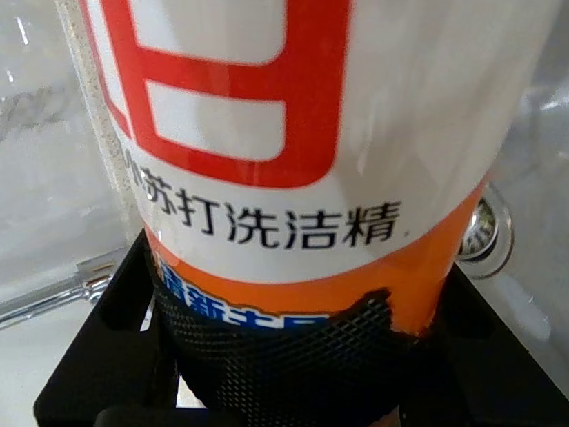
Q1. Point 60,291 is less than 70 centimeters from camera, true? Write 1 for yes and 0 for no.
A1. 1

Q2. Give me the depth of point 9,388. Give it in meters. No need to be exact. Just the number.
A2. 0.49

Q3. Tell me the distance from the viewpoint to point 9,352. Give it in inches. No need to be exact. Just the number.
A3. 19

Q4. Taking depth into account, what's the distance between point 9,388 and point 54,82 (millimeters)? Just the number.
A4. 355

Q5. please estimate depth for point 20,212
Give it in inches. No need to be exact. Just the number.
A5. 16

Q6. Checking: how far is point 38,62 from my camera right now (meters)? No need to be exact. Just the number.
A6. 0.39

